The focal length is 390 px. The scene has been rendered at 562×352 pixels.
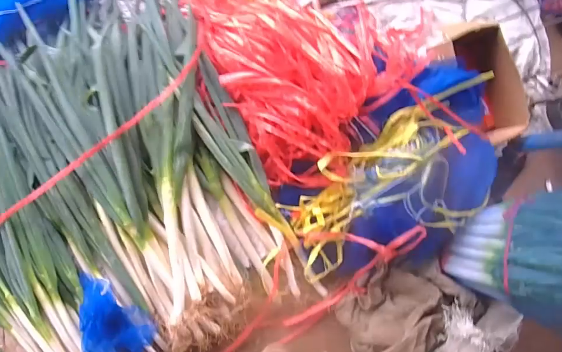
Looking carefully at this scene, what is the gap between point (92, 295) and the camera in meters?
0.751

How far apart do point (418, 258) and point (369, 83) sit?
0.451 meters

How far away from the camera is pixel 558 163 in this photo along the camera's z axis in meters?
0.994

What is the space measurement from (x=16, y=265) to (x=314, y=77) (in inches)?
30.75

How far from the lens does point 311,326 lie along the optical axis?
927 mm

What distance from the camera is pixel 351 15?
911 mm

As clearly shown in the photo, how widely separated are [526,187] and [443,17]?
22.54 inches

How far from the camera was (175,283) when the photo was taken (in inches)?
31.61

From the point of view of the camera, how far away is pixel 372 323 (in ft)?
2.969

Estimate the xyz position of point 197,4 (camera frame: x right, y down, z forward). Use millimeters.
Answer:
(-192, -411, 849)

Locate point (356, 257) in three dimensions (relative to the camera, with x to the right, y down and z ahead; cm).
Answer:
(18.6, 19.5, 93.1)

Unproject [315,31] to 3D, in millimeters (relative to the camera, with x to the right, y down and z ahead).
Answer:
(74, -325, 834)

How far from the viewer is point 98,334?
770 millimetres

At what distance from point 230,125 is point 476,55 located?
0.644 m

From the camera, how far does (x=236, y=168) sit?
82.9cm

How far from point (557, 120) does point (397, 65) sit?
23.53 inches

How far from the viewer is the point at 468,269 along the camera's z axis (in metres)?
0.841
